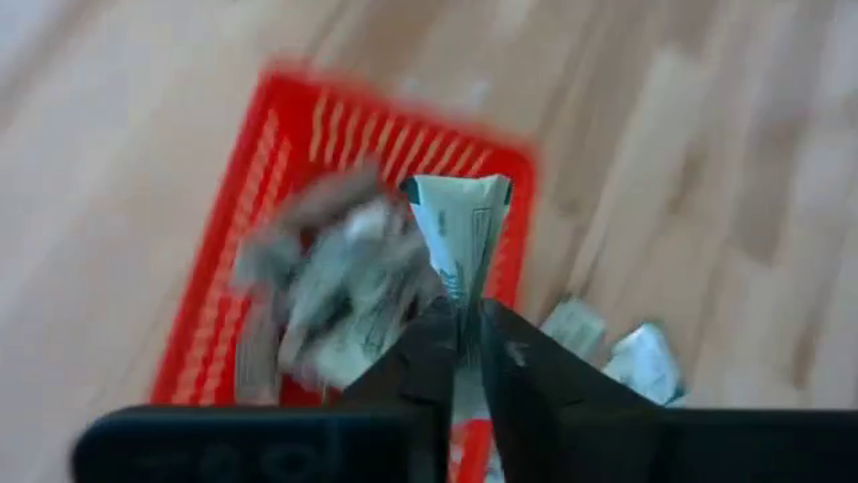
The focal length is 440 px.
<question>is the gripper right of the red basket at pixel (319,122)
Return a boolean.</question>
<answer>True</answer>
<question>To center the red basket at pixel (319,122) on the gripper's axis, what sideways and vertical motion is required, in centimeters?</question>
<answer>5.8 cm to the left, 4.2 cm up</answer>
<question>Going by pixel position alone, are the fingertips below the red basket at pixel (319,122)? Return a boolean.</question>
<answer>True</answer>
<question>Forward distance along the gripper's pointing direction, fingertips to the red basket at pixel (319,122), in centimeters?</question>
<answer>9.4 cm</answer>
